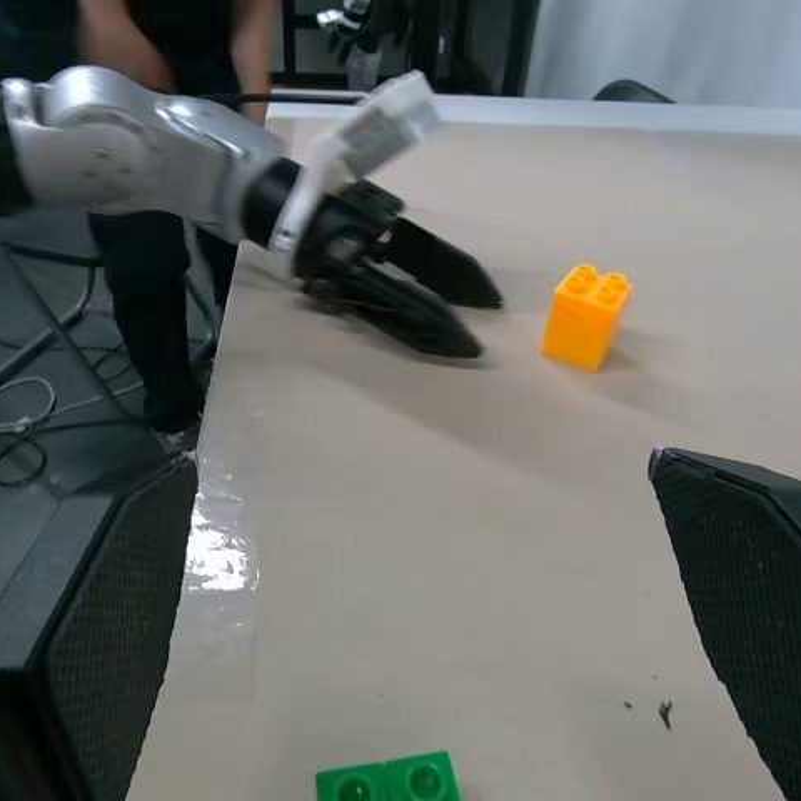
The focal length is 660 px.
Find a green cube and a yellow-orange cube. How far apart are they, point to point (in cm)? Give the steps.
Green cube: at (424, 776), depth ≈ 14.8 cm
Yellow-orange cube: at (588, 299), depth ≈ 30.7 cm
Difference in the image plane ≈ 16.1 cm
Depth difference = 30.7 - 14.8 = 15.9 cm
Straight-line distance = sqrt(difference in the image plane^2 + depth difference^2) = sqrt(16.1^2 + 15.9^2) = 22.6 cm
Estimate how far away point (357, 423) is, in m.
0.291
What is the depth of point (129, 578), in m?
0.073
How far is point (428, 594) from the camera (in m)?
0.220
